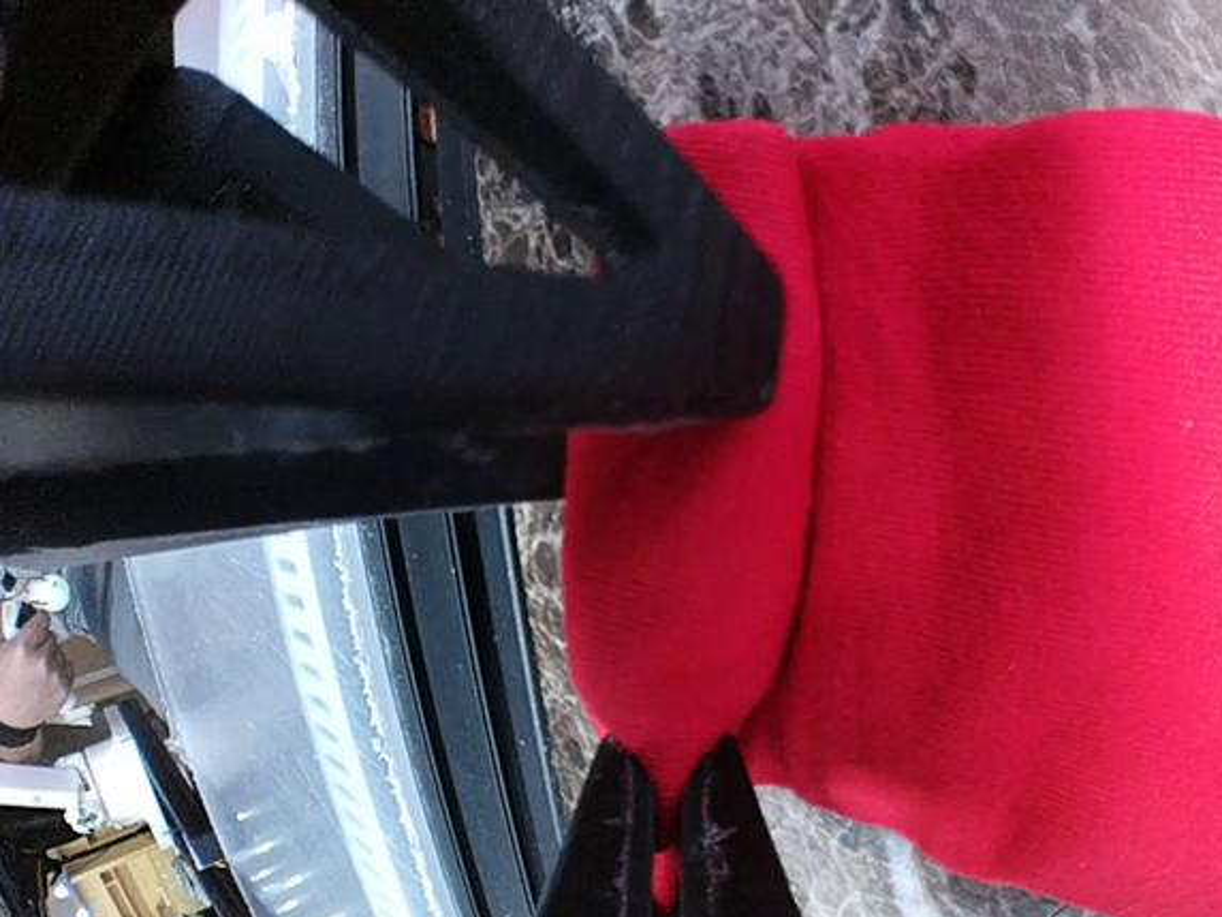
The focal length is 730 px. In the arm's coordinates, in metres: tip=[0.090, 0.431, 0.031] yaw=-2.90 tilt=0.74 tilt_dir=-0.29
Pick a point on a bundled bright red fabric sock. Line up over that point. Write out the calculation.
Bundled bright red fabric sock: pixel (1013, 597)
Where the gripper would land: (712, 746)
Error right in the picture ≈ 0.032 m
Error up in the picture ≈ 0.026 m
Picture right, in the arm's axes = (cos(yaw), sin(yaw)) = (cos(-2.90), sin(-2.90)) = (-0.971, -0.239)
Picture up, in the arm's axes = (-sin(yaw), cos(yaw)) = (0.239, -0.971)
Move = error right × picture right + error up × picture up = 0.032 × (-0.971, -0.239) + 0.026 × (0.239, -0.971) = (-0.025, -0.033) m
New position = tip + move = (0.090, 0.431) + (-0.025, -0.033) = (0.065, 0.398) m
Distance to move = √((-0.025)² + (-0.033)²) = 0.041 m
Already lined up (within 0.02 m)? 0.041 ≥ 0.02, so no
